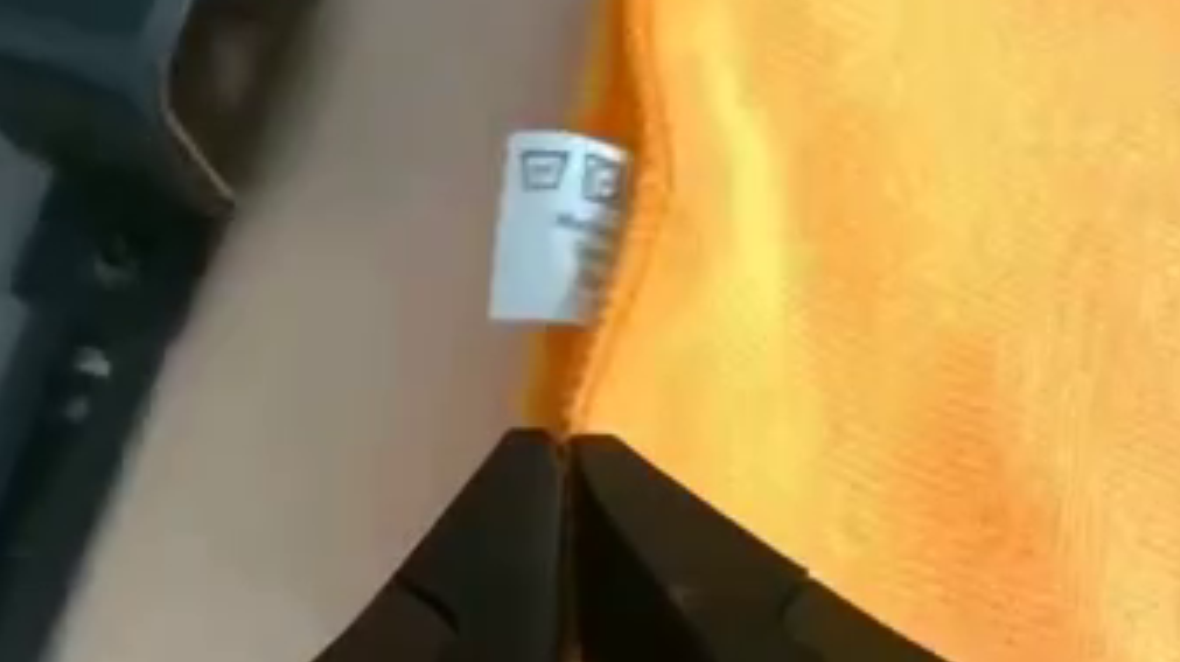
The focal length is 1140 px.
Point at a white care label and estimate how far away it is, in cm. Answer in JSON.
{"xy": [558, 225], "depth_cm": 11.5}
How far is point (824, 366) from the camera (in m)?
0.15
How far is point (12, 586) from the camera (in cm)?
14.8
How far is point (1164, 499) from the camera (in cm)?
15.7
